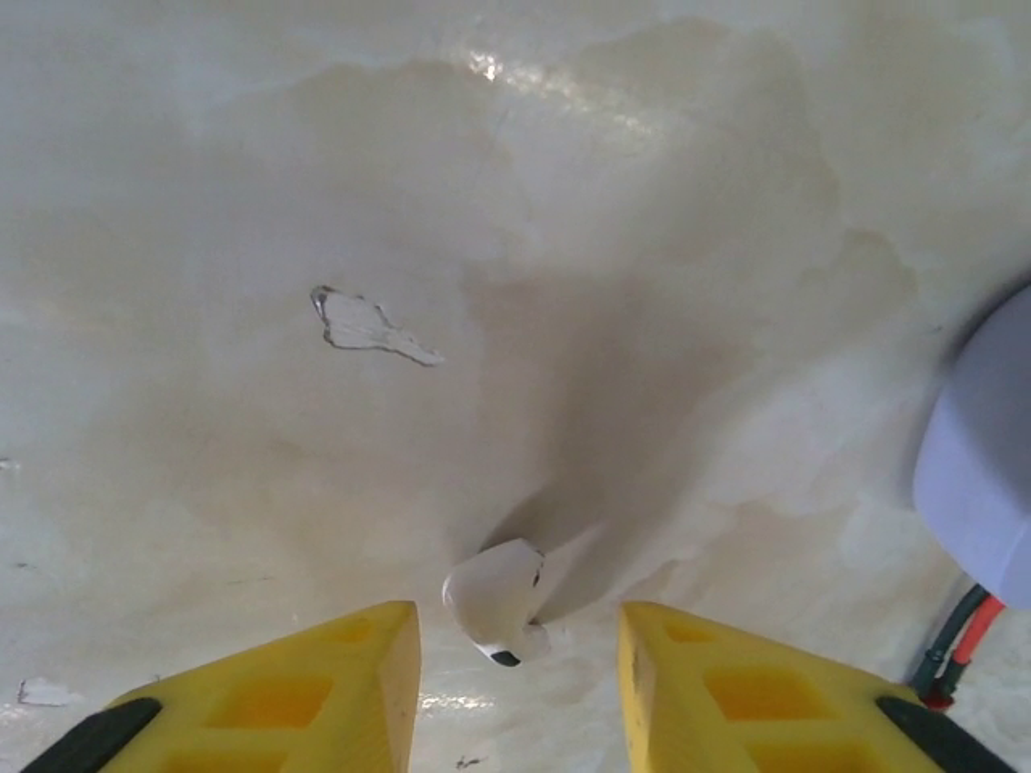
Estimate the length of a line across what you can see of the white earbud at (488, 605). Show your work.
True span ≈ 1.7 cm
Endpoints: (477, 644), (507, 541)
Span in the image = √((507 − 477)² + (644 − 541)²) = 107 px
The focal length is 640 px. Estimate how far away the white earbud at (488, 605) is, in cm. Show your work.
Depth = focal length × true span / span in the image = 640 × 1.7 / 107 = 10.2 cm
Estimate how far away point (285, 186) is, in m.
0.063
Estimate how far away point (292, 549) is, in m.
0.090
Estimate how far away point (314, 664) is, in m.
0.072
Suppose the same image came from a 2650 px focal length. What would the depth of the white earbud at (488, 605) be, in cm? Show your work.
Depth = focal length × true span / span in the image = 2650 × 1.7 / 107 = 42.1 cm
